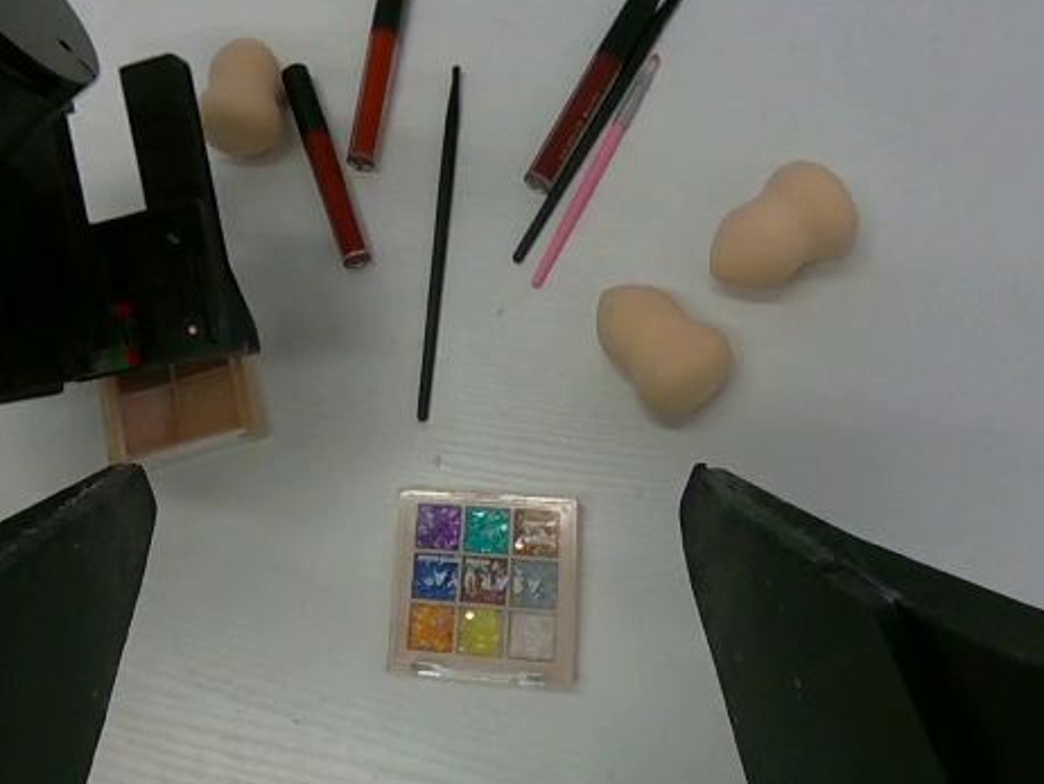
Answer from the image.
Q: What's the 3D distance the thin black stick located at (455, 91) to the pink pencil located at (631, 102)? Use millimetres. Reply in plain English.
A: distance from the thin black stick located at (455, 91) to the pink pencil located at (631, 102) is roughly 78 millimetres
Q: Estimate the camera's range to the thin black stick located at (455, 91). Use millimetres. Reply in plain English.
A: From the lens, the thin black stick located at (455, 91) is about 400 millimetres away.
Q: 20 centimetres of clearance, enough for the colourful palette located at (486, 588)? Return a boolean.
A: True
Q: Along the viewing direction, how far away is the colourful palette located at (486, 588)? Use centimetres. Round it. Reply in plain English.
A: The colourful palette located at (486, 588) appears at a camera distance of 34 centimetres.
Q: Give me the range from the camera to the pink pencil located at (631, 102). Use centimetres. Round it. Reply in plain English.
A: Looking through the camera, the pink pencil located at (631, 102) is about 38 centimetres away.
